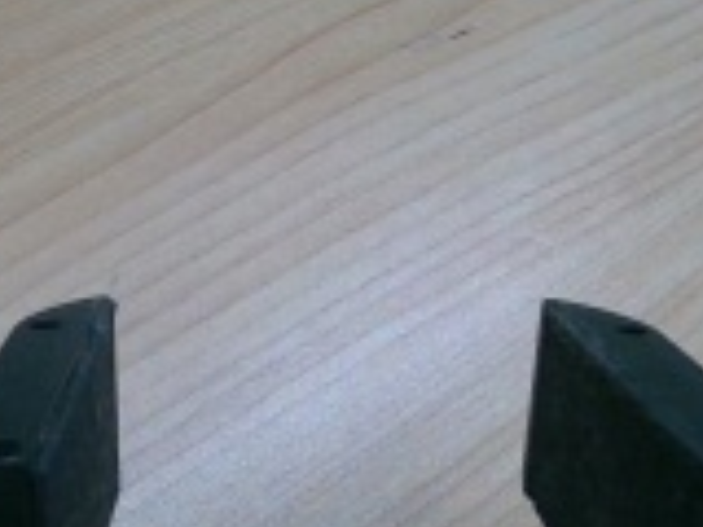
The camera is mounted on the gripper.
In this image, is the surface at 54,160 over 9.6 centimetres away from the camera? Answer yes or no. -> yes
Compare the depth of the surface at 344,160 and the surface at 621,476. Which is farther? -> the surface at 344,160
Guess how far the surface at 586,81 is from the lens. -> 22.9 centimetres
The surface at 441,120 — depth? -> 21.5 centimetres
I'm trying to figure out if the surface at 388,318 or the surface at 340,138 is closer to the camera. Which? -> the surface at 388,318
